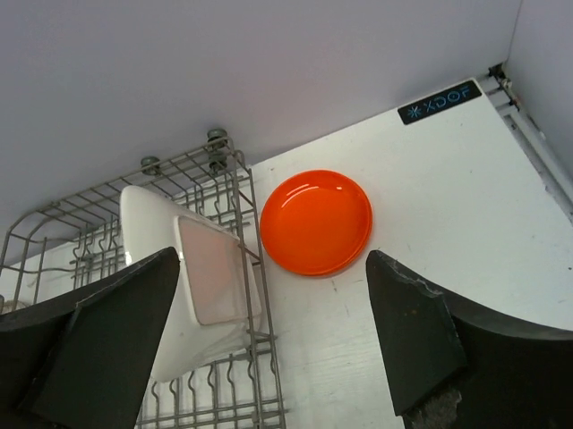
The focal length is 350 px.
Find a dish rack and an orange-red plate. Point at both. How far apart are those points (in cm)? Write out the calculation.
Dish rack: at (63, 246), depth ≈ 65.8 cm
Orange-red plate: at (317, 214), depth ≈ 48.6 cm
Difference across the image ≈ 47.0 cm
Depth difference = 65.8 - 48.6 = 17.2 cm
Distance = √(difference across the image² + depth difference²) = √(47.0² + 17.2²) = 50.0 cm
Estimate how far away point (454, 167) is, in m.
0.457
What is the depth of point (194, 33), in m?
0.376
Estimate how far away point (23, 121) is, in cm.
42.7
